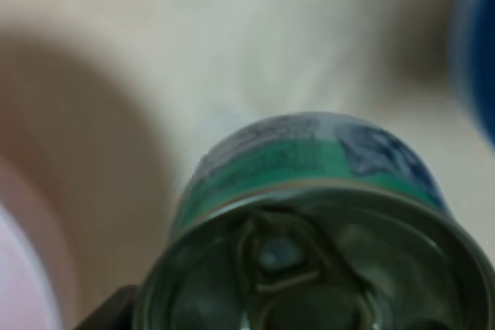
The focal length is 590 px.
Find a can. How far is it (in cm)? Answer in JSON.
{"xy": [318, 284], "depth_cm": 9.3}
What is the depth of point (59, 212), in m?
0.251
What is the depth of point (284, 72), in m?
0.238
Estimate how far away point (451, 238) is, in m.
0.091
